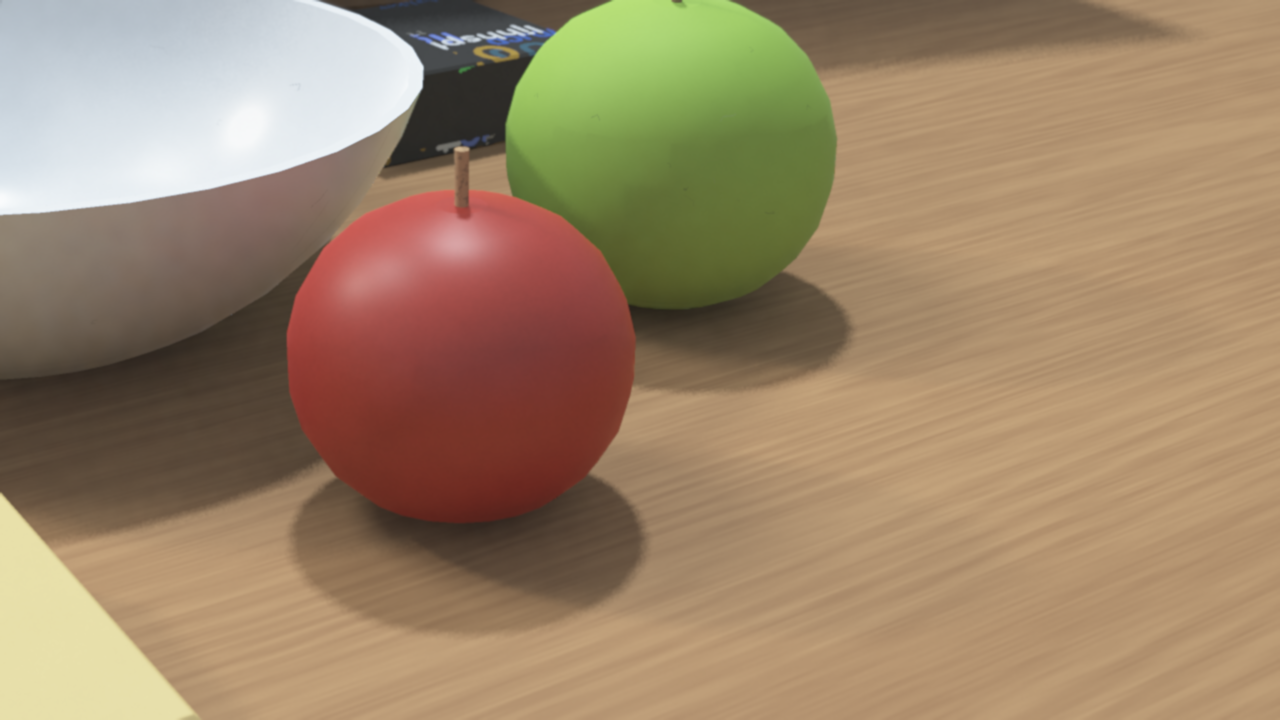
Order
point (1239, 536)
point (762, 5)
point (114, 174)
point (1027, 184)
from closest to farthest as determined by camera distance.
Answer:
point (1239, 536)
point (114, 174)
point (1027, 184)
point (762, 5)

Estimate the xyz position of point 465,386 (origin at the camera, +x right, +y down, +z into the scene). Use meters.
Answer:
(-0.029, 0.004, 0.347)

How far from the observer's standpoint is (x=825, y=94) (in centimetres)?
46.2

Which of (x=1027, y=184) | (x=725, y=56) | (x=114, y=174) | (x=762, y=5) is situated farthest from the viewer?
(x=762, y=5)

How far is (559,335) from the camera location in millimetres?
353

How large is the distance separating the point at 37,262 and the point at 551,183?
0.115 metres

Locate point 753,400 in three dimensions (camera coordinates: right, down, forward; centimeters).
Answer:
(2.3, 0.8, 43.2)

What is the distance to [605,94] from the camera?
438 millimetres

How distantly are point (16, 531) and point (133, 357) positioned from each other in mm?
131

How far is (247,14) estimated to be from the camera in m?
0.513

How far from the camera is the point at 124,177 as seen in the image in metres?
0.510

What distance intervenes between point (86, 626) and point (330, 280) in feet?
0.290

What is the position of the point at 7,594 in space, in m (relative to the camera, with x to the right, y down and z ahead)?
(-0.089, 0.033, 0.297)

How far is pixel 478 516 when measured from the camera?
0.366 metres

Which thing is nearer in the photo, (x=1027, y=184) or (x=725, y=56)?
(x=725, y=56)

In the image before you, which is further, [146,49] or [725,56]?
[146,49]

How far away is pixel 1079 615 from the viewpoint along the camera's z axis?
1.172ft

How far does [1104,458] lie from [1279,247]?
14.0 centimetres

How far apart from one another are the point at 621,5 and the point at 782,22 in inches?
10.18

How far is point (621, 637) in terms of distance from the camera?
0.346 meters

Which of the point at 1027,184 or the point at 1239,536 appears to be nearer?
the point at 1239,536

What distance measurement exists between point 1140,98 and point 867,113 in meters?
0.089

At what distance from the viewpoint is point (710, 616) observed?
13.90 inches
